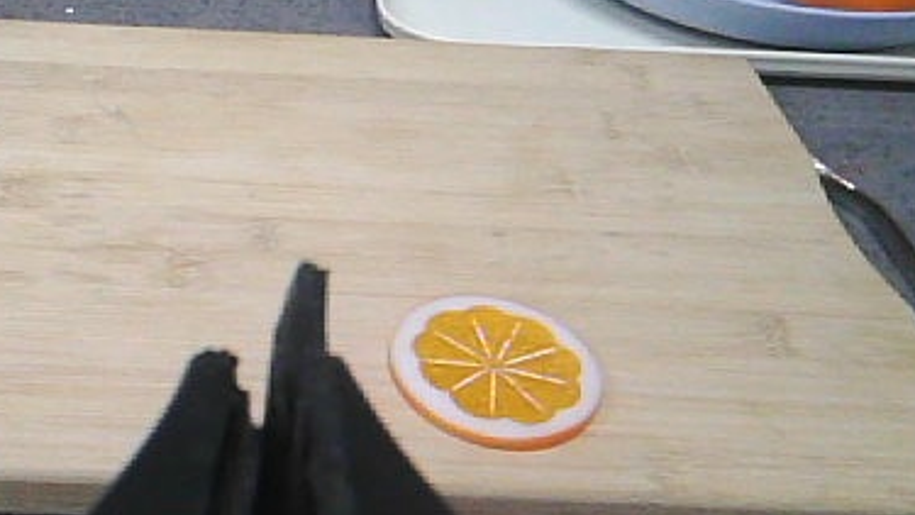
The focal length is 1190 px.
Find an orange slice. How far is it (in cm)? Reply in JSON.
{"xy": [486, 367], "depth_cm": 33.1}
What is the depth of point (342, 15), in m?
0.549
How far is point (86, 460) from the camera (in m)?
0.301
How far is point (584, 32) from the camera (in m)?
0.541
